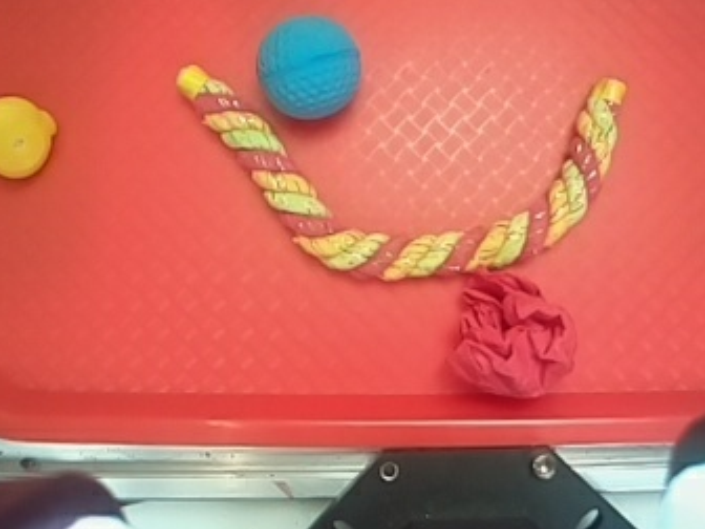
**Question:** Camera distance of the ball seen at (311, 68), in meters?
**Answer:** 0.250 m.

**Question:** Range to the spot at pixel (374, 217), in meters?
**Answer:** 0.283 m.

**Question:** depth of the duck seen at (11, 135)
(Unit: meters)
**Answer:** 0.277 m.

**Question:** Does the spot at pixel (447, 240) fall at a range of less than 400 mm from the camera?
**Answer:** Yes.

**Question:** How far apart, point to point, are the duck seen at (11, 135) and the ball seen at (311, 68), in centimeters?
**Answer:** 12.5 cm.

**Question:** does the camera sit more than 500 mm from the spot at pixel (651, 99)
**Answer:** No.

